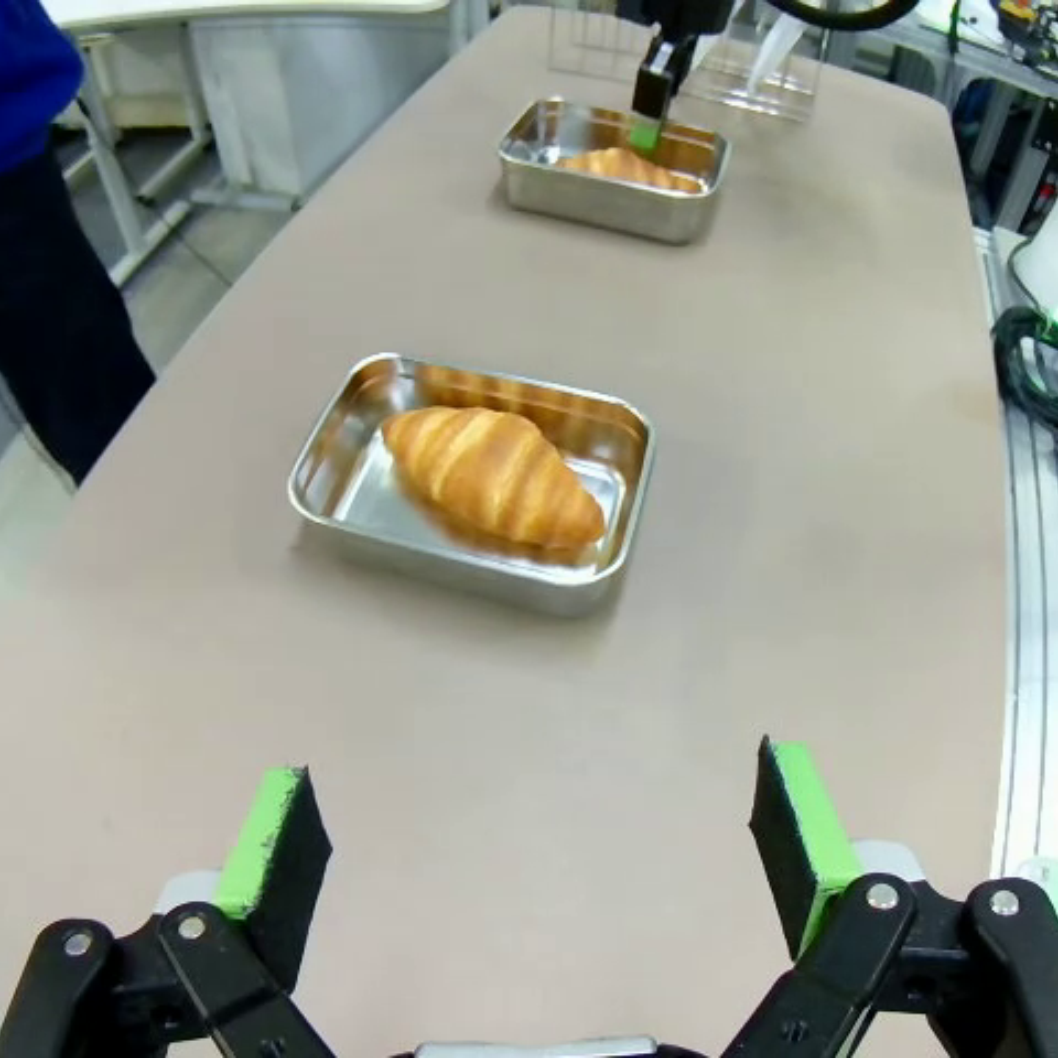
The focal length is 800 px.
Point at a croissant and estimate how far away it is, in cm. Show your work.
Position in the image: (483, 463)
Endpoints: (391, 418), (602, 524)
Size in the image = sqrt((602 - 391)**2 + (524 - 418)**2) = 236 px
Real size ~ 14.1 cm
Distance = focal length * real size / size in the image = 800 * 14.1 / 236 = 47.8 cm
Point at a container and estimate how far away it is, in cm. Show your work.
Position in the image: (351, 497)
Endpoints: (442, 582), (497, 375)
Size in the image = sqrt((497 - 442)**2 + (582 - 375)**2) = 214 px
Real size ~ 12.8 cm
Distance = focal length * real size / size in the image = 800 * 12.8 / 214 = 47.9 cm
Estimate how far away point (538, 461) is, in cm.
44.3
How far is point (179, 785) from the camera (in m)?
0.378
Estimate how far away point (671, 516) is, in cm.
47.6
